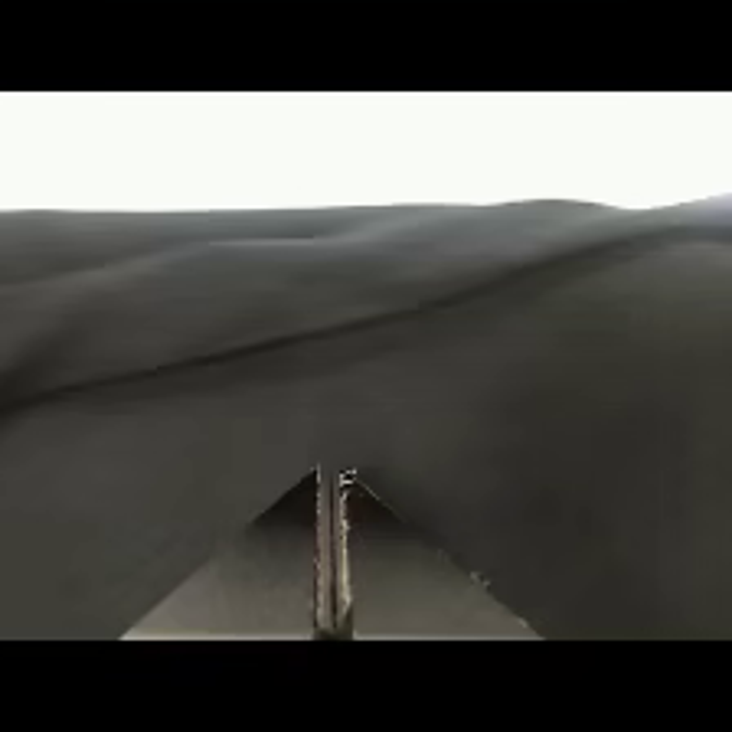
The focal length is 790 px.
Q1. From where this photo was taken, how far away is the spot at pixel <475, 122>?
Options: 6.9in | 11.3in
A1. 11.3in

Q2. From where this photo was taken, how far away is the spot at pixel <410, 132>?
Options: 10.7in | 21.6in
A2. 10.7in

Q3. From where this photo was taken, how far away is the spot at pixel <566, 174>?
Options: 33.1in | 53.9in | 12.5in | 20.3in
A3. 12.5in

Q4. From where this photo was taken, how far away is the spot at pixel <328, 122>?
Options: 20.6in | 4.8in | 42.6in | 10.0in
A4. 10.0in

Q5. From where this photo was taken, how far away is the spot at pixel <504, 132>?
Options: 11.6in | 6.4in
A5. 11.6in

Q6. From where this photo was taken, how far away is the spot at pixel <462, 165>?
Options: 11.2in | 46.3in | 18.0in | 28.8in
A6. 11.2in

